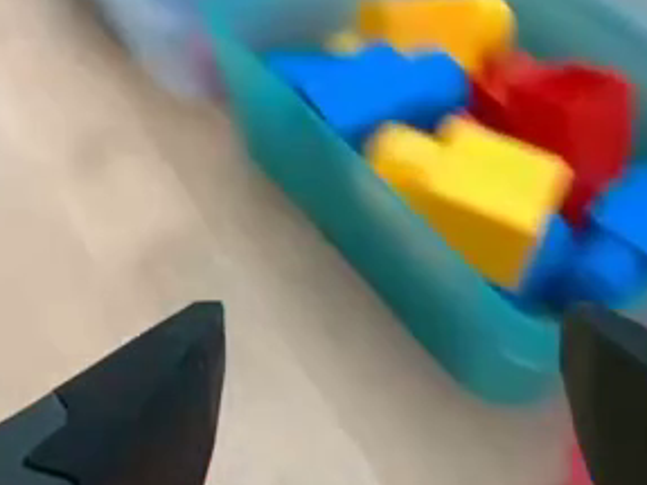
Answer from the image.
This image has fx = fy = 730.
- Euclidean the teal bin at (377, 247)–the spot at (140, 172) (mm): 114
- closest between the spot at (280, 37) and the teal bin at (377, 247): teal bin at (377, 247)
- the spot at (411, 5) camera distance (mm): 265
